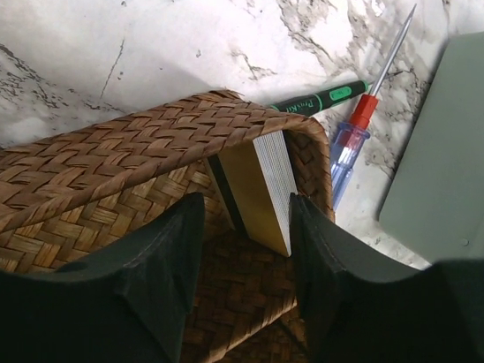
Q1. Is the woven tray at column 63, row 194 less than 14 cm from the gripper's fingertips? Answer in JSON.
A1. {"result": true}

